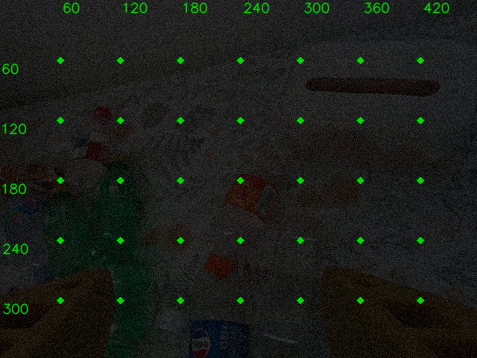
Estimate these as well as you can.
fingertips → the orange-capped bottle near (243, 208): 26.2 cm.
